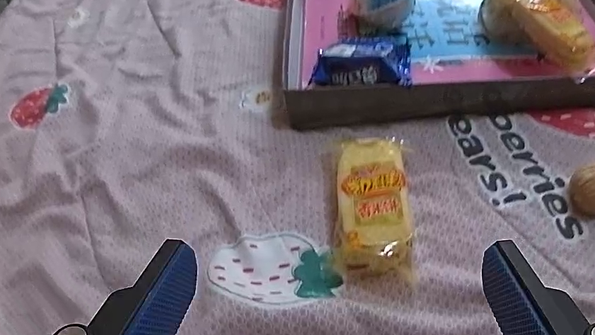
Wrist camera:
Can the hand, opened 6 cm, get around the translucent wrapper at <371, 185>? yes
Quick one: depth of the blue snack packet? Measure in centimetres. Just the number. 29.5
